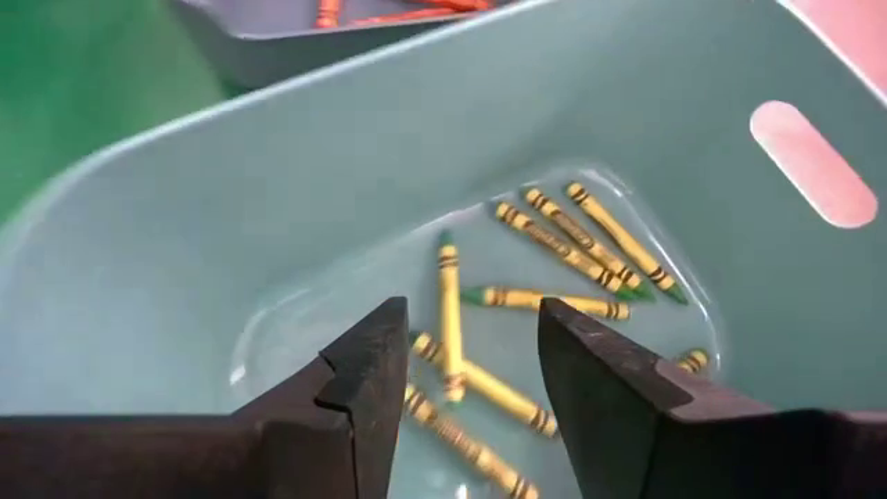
Prompt: The yellow-green crayon at x=509, y=215: move left or right to align with the gripper?
Response: Left.

Prompt: Which is true of the yellow-green crayon at x=509, y=215 compared with the teal bin at x=223, y=237: it is farther from the camera, or it is closer to the camera?
Response: Farther.

Prompt: Which side of the image would the yellow crayon at x=478, y=455 move toward on its way to the teal bin at x=223, y=237, the left or the right?
Response: Left.

